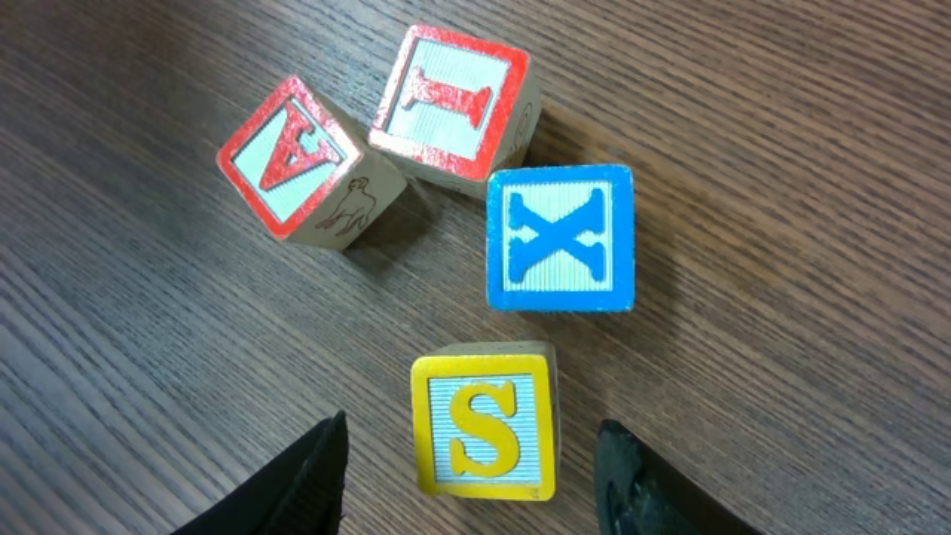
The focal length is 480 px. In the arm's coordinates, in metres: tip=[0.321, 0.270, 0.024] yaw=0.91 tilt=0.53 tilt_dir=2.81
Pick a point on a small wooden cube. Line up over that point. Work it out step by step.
Small wooden cube: at (486, 431)
Going straight down, the gripper lands at: (475, 434)
Gap right in the image ~ 0.002 m
Gap up in the image ~ 0.000 m
Image right, in the arm's axes = (cos(yaw), sin(yaw)) = (cos(0.91), sin(0.91)) = (0.614, 0.790)
Image up, in the arm's axes = (-sin(yaw), cos(yaw)) = (-0.790, 0.614)
Move = gap right * image right + gap up * image up = 0.002 * (0.614, 0.790) + 0.000 * (-0.790, 0.614) = (0.001, 0.002) m
Target = tip + move = (0.321, 0.270) + (0.001, 0.002) = (0.322, 0.272) m
Length of the move = sqrt(0.001**2 + 0.002**2) = 0.002 m
Lined up to begin with (within 0.02 m)? 0.002 < 0.02, so yes
